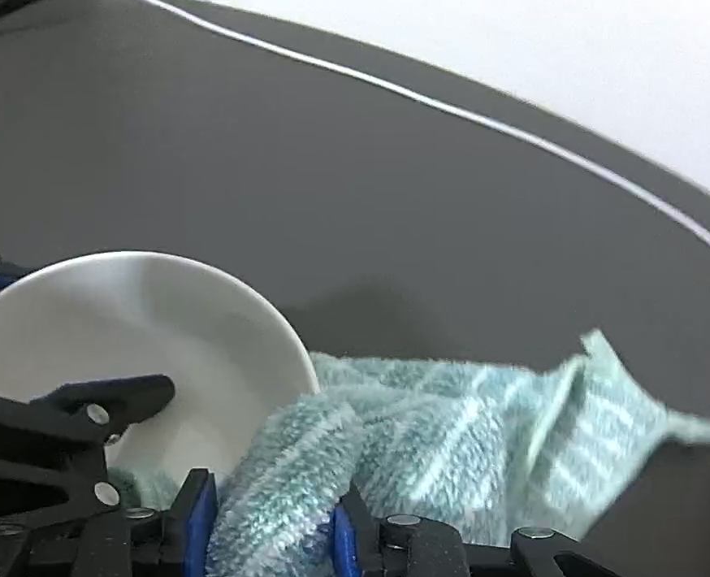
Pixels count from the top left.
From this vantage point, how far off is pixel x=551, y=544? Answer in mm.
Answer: It's roughly 87 mm from the lens.
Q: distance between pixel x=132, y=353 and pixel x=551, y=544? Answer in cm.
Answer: Best guess: 14.1 cm.
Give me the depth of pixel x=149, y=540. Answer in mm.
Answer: It's 91 mm away.
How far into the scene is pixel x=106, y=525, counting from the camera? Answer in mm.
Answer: About 84 mm.
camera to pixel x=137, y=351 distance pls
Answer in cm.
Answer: I'd say 18.1 cm.
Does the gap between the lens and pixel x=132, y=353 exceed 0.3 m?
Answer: no
